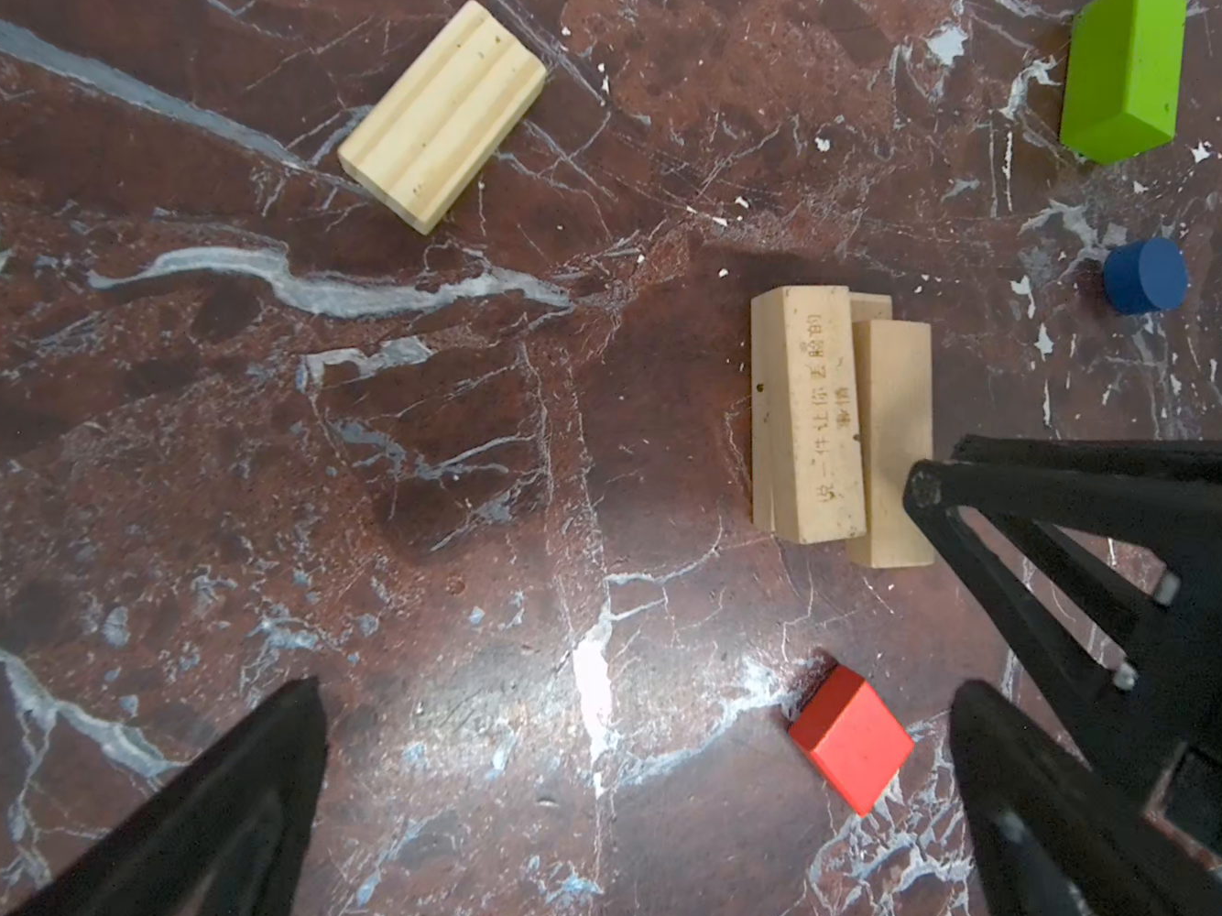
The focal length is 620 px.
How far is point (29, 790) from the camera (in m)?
0.152
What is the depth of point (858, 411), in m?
0.202
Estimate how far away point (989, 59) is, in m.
0.266
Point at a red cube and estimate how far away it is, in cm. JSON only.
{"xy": [851, 740], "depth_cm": 20.7}
